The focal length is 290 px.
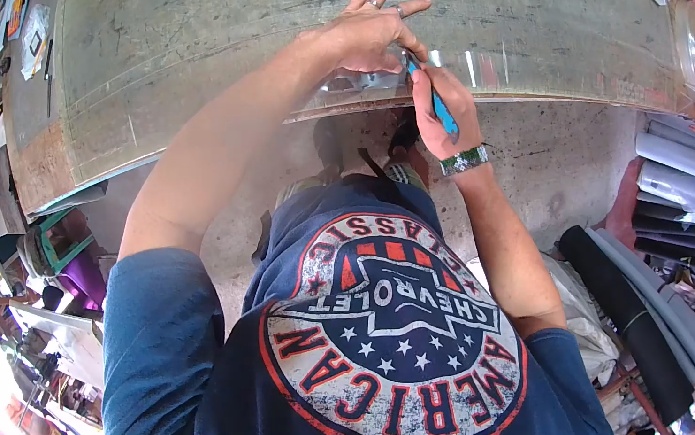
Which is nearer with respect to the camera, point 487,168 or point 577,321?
point 487,168

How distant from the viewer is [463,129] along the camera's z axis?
29.5 cm

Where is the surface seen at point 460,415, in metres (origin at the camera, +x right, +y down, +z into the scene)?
(0.067, 0.123, 0.137)

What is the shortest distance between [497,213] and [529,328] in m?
0.149

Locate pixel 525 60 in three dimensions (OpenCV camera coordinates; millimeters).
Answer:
(279, -252, 345)

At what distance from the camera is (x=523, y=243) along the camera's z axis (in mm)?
298

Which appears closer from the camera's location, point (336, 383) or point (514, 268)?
point (336, 383)

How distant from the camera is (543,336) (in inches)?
9.88

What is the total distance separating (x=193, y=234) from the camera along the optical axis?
0.225 m

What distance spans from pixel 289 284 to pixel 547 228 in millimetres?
1715

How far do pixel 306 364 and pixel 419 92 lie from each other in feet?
0.966

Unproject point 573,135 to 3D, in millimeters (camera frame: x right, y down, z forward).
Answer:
(1242, -457, 1187)

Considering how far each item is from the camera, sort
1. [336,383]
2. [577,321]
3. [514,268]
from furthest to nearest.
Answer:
[577,321], [514,268], [336,383]

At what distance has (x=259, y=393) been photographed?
0.156 meters

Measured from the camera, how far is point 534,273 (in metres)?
0.289

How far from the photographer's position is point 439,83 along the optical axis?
289mm

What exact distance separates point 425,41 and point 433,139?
0.515 feet

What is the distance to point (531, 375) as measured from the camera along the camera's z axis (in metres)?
0.183

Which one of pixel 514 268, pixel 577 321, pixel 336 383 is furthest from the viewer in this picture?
pixel 577 321

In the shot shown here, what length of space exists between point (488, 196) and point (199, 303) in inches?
12.30

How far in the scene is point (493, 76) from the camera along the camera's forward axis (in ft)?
1.172

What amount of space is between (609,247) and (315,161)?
196.9 cm
